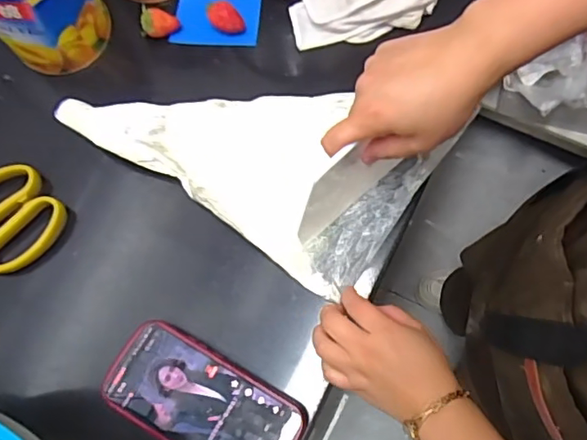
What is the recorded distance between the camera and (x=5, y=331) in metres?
1.18

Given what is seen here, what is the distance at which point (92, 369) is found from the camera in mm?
1288

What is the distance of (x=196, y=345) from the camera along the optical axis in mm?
461

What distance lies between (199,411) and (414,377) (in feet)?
0.60

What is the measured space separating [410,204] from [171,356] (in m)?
0.25

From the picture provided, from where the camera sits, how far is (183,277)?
143.3 centimetres

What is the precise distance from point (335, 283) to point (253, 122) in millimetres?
160

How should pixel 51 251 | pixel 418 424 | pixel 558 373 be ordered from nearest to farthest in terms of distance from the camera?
pixel 558 373 → pixel 418 424 → pixel 51 251

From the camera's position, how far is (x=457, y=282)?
114.4 centimetres

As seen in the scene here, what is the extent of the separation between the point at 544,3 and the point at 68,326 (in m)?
1.21

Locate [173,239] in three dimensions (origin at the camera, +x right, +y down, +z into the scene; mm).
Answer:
(-296, 57, 1394)

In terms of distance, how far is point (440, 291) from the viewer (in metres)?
1.18

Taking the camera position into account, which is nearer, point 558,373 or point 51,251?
point 558,373

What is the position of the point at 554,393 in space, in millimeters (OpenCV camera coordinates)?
(190, 126, 362)

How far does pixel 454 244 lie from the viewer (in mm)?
1262

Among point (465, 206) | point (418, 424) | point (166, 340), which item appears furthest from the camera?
point (465, 206)

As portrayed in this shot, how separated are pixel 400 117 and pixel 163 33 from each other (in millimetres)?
305

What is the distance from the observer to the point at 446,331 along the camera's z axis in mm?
1189

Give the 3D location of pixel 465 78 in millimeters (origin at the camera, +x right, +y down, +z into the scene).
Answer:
(111, -88, 346)

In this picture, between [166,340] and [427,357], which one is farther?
[166,340]

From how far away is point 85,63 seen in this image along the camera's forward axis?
1.871 ft

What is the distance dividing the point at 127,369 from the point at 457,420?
0.28 meters

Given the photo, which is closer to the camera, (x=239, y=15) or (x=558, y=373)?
(x=558, y=373)
